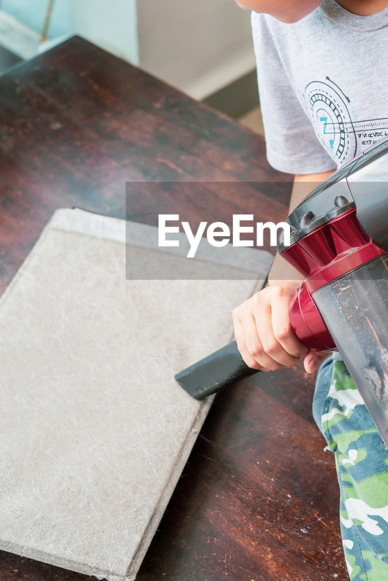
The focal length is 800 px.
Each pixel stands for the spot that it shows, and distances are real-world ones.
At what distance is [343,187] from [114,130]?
73 centimetres

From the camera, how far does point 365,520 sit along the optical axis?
84cm

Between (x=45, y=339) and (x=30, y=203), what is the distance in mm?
295

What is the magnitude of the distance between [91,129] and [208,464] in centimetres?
64

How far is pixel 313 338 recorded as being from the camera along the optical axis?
788 mm

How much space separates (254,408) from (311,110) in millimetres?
374

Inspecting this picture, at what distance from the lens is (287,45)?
91 cm

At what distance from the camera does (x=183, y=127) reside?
1332 mm

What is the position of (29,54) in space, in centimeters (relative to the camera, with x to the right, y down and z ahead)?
(-49, -70, 235)

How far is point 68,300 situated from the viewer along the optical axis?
1.06m

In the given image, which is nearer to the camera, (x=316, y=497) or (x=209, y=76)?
(x=316, y=497)

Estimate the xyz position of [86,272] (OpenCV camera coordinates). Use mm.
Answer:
(-146, -25, 1094)

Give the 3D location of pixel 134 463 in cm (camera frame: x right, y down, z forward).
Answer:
(-7, 19, 92)

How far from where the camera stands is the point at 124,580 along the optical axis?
837mm

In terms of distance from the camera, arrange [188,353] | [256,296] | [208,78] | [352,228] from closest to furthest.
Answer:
[352,228] < [256,296] < [188,353] < [208,78]

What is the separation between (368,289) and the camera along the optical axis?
71 cm

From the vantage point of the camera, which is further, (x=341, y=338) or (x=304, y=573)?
(x=304, y=573)

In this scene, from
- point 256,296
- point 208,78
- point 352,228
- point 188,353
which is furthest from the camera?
point 208,78

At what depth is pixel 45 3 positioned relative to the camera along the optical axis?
2.38m

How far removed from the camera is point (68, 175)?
1.27m

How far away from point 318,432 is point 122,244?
0.38 metres

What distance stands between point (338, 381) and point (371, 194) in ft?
1.11

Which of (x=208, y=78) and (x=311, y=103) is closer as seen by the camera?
(x=311, y=103)
